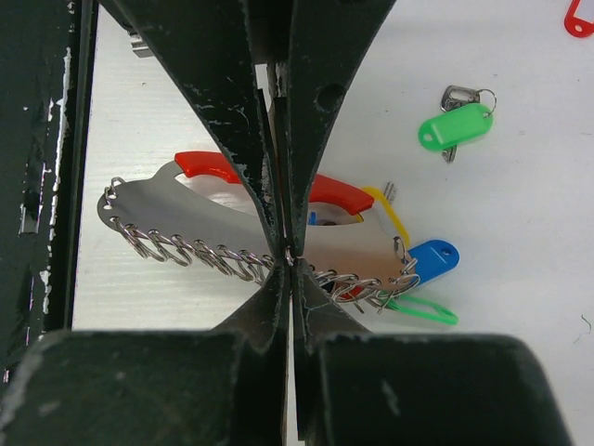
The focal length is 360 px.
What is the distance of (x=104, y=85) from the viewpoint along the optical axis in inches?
9.15

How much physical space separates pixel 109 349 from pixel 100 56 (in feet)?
0.859

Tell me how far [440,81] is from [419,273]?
5.12 inches

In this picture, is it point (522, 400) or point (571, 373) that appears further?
point (571, 373)

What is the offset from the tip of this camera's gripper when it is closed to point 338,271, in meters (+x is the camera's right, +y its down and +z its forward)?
(0.020, 0.004, 0.012)

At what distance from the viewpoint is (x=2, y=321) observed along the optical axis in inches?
8.05

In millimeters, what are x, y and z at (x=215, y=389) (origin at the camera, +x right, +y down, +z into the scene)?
(-7, 14, 31)

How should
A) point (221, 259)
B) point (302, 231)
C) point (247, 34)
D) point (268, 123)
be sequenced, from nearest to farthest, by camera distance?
1. point (247, 34)
2. point (268, 123)
3. point (302, 231)
4. point (221, 259)

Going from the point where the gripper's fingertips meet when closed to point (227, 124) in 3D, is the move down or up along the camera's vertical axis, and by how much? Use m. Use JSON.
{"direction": "up", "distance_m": 0.043}

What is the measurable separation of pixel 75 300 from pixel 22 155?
0.096 m

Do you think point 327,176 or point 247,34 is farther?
point 327,176

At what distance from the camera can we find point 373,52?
0.242 metres

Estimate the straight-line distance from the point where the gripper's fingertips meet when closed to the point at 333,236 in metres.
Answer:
0.036

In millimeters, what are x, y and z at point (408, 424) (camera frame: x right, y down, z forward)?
(9, 16, 29)

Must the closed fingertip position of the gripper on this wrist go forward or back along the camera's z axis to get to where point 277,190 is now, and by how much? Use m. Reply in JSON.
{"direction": "back", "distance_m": 0.030}

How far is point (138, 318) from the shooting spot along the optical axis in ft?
0.686

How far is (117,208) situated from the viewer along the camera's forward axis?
0.158 metres

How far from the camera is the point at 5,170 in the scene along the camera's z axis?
0.219 m

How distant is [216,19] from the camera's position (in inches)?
2.53

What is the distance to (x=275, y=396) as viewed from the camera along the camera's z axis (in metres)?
0.055

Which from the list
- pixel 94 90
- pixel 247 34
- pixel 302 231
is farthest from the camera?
pixel 94 90

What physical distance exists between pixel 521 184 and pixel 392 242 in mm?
113

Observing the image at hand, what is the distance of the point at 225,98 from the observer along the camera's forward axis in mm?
85

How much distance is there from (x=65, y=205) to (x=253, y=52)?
0.192 m

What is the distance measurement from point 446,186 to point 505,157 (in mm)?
45

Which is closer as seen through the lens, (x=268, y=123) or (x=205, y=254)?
(x=268, y=123)

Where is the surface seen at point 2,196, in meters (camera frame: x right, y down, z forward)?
(-0.178, -0.017, 0.216)
